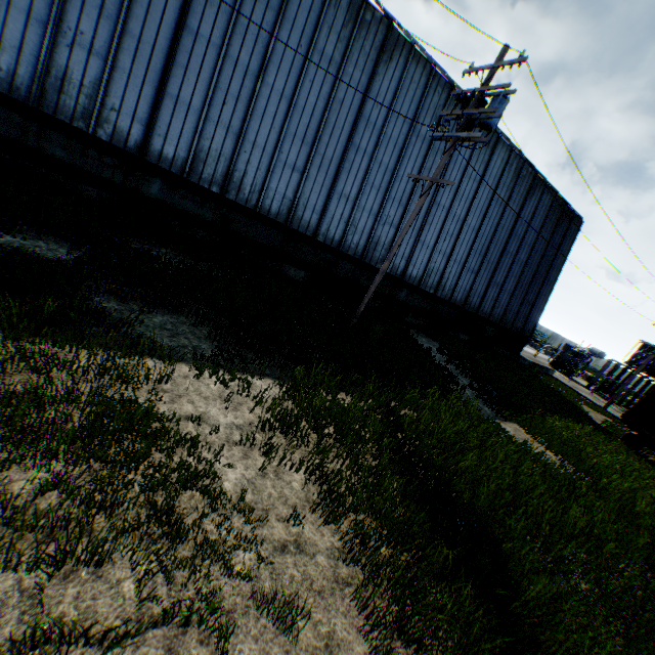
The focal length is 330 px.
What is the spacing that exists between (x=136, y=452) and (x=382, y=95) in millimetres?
16958

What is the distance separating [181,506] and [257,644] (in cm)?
149

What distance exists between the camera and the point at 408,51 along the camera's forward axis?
1484 centimetres

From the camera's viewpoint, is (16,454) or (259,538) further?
(259,538)

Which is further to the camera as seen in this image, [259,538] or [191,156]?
[191,156]

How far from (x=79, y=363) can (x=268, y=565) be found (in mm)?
3619

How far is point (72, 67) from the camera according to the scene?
10008 mm

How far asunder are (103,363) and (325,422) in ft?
12.2

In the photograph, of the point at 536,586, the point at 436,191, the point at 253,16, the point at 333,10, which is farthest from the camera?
the point at 436,191

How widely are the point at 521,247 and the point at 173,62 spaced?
21.9m

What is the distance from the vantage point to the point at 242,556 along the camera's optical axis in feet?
11.3

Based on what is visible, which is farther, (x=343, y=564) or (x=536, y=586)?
(x=536, y=586)

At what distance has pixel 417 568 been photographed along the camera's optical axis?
4156 mm

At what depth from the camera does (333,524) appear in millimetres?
4352

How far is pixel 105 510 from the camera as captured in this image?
10.3 feet

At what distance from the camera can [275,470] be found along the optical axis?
472 centimetres

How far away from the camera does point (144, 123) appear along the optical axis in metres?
11.2

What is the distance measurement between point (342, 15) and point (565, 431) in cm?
1897

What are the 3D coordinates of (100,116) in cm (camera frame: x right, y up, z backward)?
(-734, 685, -1061)

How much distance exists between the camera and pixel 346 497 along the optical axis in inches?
179

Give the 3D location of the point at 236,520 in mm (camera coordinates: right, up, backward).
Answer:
(-1046, -2227, -3781)

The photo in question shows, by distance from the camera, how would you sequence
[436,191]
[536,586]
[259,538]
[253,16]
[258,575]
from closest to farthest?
[258,575] → [259,538] → [536,586] → [253,16] → [436,191]

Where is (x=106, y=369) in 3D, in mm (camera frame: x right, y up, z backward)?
(-3183, -613, -4727)
